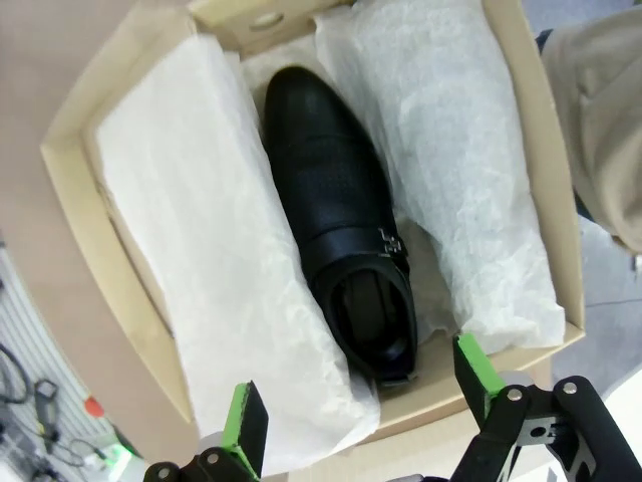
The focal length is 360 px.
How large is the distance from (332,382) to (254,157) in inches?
6.23

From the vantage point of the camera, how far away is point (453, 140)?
0.222 meters

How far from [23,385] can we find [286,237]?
2.474ft

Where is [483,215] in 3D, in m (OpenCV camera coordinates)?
(0.106, -0.022, 0.228)

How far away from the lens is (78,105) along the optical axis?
255mm

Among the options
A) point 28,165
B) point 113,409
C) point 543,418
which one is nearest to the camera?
point 543,418

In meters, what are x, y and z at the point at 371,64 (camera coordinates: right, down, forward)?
(0.032, -0.122, 0.222)

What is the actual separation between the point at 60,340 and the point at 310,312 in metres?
0.379

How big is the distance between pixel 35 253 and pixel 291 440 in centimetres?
36.5

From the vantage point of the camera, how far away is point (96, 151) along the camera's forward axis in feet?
0.984

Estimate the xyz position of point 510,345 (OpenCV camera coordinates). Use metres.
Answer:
(0.149, 0.079, 0.261)

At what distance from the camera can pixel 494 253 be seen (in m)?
0.232

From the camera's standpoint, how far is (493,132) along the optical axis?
8.70 inches

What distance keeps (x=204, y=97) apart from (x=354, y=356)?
20.0cm

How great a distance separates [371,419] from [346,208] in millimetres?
157

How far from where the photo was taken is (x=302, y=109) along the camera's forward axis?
0.258m

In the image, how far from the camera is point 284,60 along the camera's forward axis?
29.2cm

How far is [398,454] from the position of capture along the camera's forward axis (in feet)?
1.266

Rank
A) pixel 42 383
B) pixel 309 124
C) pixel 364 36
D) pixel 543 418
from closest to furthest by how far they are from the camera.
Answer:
pixel 543 418
pixel 364 36
pixel 309 124
pixel 42 383

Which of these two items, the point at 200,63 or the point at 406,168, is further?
the point at 406,168

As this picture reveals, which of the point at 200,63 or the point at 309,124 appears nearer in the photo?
the point at 200,63

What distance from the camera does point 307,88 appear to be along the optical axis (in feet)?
0.862

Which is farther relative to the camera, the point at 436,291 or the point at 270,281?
the point at 436,291
